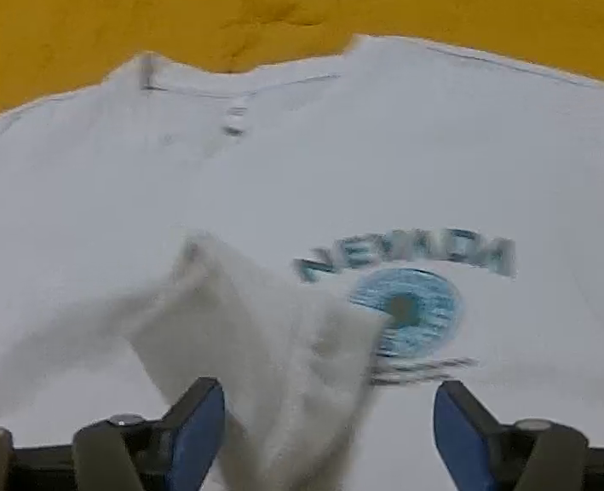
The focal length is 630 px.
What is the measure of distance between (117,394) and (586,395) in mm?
173

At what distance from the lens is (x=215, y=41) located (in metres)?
0.461

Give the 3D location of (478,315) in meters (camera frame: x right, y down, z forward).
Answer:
(0.067, 0.027, 0.237)

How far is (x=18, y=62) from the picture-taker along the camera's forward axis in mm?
508

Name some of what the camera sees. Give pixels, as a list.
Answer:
- folded-in sleeve (271,351)

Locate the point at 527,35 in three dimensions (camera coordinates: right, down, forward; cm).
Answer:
(14.9, -14.0, 38.8)

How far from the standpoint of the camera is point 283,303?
0.191 meters

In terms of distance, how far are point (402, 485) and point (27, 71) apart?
1.506ft

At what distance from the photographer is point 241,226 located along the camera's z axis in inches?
11.73

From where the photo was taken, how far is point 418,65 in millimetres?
359

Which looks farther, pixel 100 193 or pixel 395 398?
pixel 100 193

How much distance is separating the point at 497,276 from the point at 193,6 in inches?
15.15

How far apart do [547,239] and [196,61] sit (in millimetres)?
289

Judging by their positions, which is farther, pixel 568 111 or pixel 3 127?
pixel 3 127

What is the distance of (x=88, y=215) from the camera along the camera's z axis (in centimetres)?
32.4

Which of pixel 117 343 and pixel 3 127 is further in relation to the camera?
pixel 3 127

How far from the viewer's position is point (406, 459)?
19.6 cm

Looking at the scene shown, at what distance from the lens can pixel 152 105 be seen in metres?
0.390
